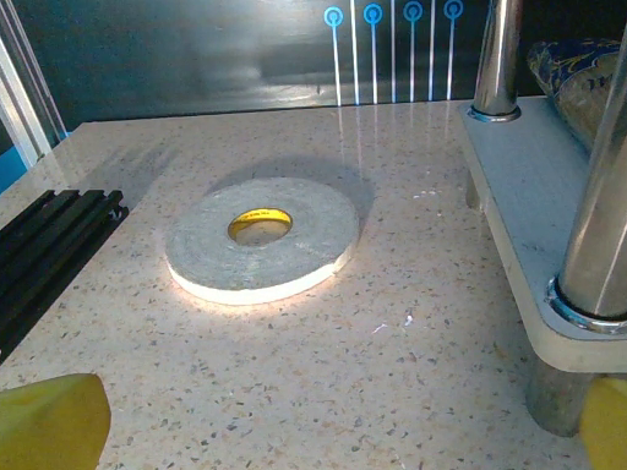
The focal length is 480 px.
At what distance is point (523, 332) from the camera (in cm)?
22.7

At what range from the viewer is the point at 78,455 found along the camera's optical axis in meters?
0.088

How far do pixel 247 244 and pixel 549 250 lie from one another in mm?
183

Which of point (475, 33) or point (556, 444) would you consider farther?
point (475, 33)

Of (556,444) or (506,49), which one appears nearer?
(556,444)

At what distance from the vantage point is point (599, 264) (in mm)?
137

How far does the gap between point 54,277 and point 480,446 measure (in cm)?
25.0

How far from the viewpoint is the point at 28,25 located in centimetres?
46.9

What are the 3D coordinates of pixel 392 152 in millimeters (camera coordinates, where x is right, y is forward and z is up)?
(66, 392, 69)

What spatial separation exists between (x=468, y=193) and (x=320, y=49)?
22.6 centimetres

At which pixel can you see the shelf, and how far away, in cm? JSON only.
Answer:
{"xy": [518, 193], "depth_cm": 21.2}

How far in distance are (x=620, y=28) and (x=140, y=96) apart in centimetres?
47.1

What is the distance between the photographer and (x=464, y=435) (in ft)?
0.620

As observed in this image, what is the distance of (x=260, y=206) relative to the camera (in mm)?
326

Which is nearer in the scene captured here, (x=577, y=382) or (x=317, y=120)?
(x=577, y=382)

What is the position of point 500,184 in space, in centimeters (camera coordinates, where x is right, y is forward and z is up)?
(8.8, 22.0, 2.4)

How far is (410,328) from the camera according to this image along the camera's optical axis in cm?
23.7

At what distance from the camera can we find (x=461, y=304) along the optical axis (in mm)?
247
